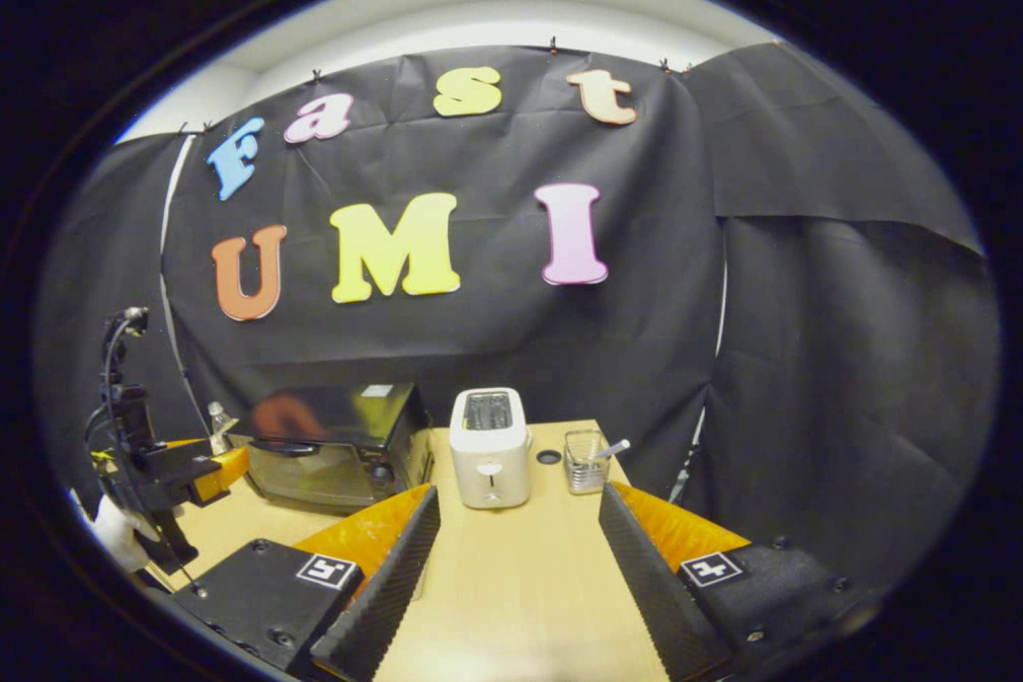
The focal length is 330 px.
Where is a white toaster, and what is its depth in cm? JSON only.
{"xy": [487, 421], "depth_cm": 54.1}
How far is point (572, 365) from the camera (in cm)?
87.1
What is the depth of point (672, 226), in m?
0.75
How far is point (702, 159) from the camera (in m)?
0.64
